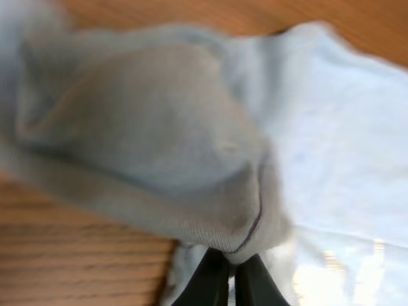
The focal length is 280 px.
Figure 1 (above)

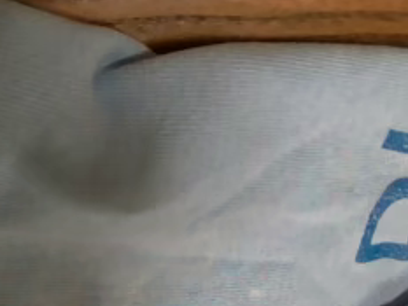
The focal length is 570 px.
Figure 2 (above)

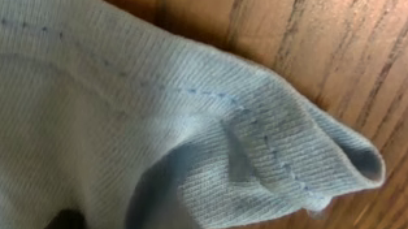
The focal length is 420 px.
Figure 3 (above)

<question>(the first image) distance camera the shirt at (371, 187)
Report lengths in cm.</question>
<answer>18.9 centimeters, roughly.</answer>
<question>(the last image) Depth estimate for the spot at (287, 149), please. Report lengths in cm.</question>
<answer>That's 8.4 centimeters.</answer>
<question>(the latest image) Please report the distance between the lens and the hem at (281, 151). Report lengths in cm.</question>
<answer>Around 8.4 centimeters.</answer>
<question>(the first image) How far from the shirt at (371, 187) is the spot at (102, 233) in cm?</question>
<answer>approx 17.6 centimeters</answer>
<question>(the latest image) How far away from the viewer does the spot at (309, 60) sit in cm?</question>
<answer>It's 8.0 centimeters away.</answer>
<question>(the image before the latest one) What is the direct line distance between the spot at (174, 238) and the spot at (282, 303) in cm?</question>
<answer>approx 3.9 centimeters</answer>
